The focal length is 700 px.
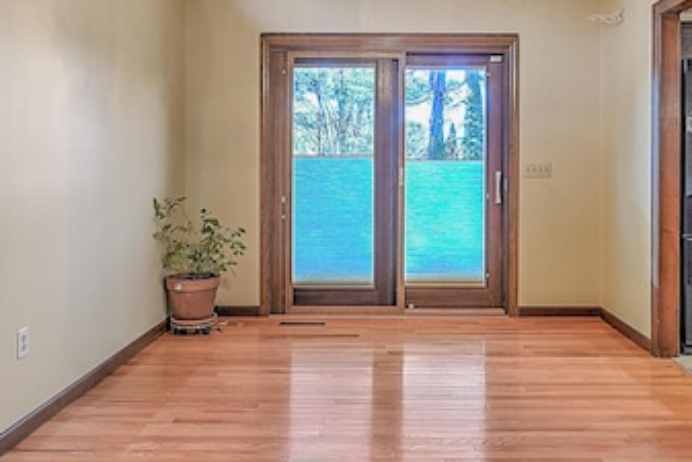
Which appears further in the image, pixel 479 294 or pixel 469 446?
pixel 479 294

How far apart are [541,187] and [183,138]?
8.90 feet

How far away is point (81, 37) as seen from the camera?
349 cm

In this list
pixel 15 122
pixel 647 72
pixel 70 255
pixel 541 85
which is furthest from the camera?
pixel 541 85

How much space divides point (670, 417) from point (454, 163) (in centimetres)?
283

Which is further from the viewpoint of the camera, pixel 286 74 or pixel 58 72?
pixel 286 74

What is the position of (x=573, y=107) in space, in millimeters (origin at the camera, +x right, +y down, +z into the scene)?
(1730, -935, 5145)

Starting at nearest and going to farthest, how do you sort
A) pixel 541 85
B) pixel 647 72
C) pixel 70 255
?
pixel 70 255, pixel 647 72, pixel 541 85

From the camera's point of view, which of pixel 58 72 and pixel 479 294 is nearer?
pixel 58 72

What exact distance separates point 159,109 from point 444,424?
281cm

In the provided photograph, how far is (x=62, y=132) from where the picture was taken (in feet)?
10.9

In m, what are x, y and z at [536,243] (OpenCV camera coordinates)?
(1.45, 0.09, 5.25)

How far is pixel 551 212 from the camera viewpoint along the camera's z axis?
5220mm

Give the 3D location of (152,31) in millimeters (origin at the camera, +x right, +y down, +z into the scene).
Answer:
(-1243, -1296, 4527)

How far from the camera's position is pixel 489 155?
5512 mm

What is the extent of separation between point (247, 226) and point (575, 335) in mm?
2490

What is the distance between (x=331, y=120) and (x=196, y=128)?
1.04m

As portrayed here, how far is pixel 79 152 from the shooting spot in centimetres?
352

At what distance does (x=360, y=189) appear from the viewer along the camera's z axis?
560cm

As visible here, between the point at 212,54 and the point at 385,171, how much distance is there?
1598mm

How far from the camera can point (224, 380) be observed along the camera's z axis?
3.86 meters

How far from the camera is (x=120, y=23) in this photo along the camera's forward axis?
13.0 ft

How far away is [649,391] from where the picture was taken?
11.7 ft
